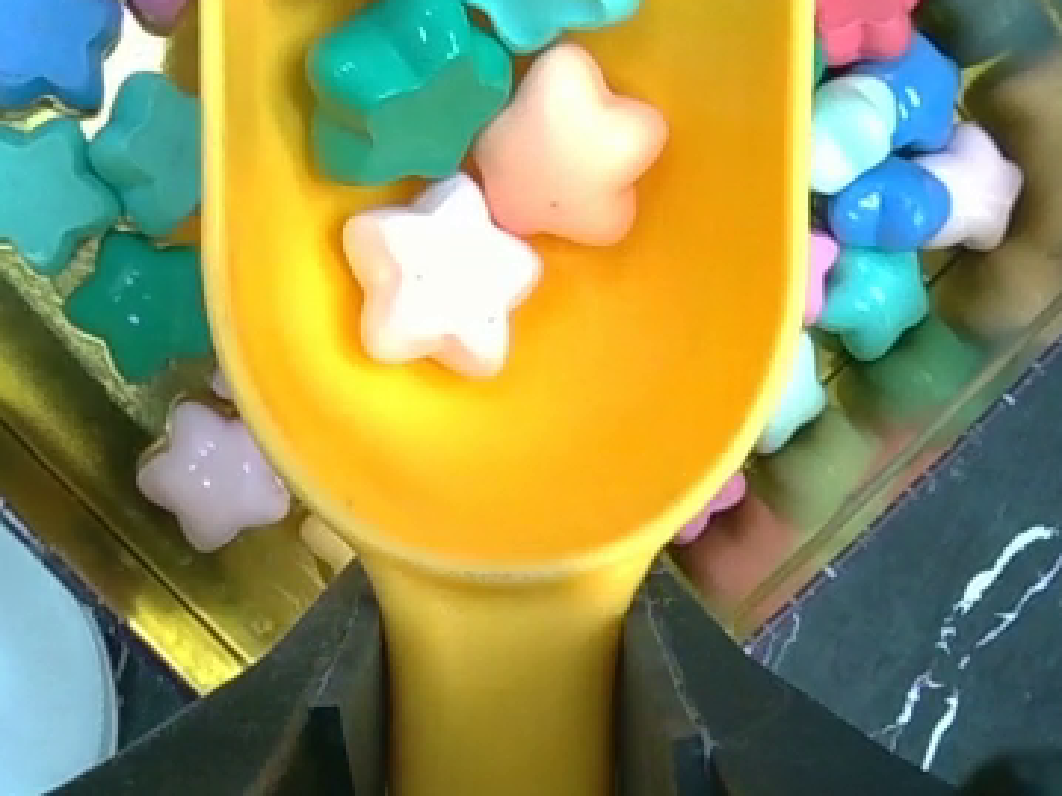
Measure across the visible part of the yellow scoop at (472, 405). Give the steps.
Real size: about 5.1 cm
Endpoints: (241, 405), (767, 405)
Size in the image = 767 - 241 = 526 px
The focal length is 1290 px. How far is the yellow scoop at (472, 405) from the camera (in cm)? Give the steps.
Depth = focal length * real size / size in the image = 1290 * 5.1 / 526 = 12.5 cm
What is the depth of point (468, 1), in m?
0.135
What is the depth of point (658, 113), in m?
0.140
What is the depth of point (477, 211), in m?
0.145
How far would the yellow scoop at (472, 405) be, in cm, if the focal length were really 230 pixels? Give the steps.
Depth = focal length * real size / size in the image = 230 * 5.1 / 526 = 2.2 cm
